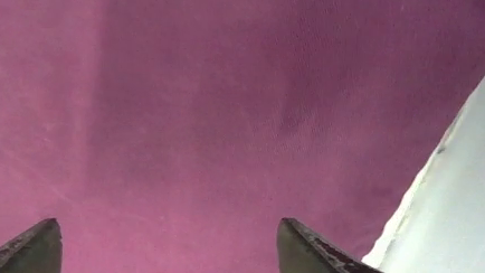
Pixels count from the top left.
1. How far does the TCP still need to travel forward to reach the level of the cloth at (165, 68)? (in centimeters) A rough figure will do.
4 centimeters
